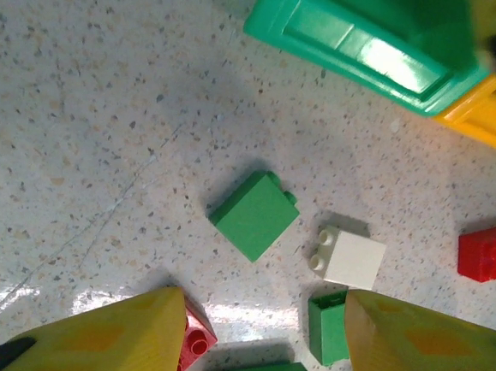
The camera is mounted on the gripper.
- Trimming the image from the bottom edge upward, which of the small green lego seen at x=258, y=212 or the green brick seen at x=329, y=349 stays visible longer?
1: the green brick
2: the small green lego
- 2
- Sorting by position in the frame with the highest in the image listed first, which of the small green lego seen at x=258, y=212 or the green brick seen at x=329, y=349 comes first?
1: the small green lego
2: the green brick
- 1
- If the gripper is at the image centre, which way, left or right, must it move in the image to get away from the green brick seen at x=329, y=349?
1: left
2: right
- 1
